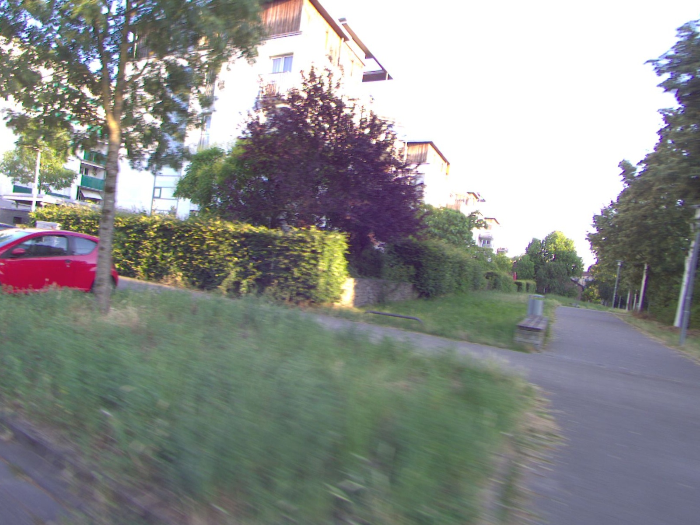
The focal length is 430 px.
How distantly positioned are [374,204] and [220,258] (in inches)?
198

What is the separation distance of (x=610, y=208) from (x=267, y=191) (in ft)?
89.0

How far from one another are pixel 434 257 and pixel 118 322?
15.2 meters

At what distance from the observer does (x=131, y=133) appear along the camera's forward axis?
7690 millimetres

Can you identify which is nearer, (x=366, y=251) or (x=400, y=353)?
(x=400, y=353)

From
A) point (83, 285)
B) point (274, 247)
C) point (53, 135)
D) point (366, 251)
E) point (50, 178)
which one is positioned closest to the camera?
point (53, 135)

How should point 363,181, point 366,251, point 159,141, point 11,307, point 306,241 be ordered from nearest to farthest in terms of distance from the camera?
point 11,307 → point 159,141 → point 306,241 → point 363,181 → point 366,251

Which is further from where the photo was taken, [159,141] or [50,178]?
[50,178]

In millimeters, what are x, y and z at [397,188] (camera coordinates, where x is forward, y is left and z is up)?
(13950, -1527, 2271)

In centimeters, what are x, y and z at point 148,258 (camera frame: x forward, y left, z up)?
(1387, 657, 11)

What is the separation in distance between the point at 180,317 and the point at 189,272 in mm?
6524

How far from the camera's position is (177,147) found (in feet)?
26.3

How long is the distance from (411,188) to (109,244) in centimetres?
915

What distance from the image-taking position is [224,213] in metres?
17.0

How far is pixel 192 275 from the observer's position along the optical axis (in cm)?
1305

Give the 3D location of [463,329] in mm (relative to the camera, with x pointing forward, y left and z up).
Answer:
(11203, -2924, -1668)

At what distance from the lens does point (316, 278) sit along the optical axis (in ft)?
36.3

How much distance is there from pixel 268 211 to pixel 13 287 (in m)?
8.01

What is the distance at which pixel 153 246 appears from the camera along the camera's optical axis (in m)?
13.8

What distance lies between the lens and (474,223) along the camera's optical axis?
3223 centimetres

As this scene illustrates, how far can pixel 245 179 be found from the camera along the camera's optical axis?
16987mm

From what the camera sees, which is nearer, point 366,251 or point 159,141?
point 159,141

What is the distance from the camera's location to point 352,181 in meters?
14.1
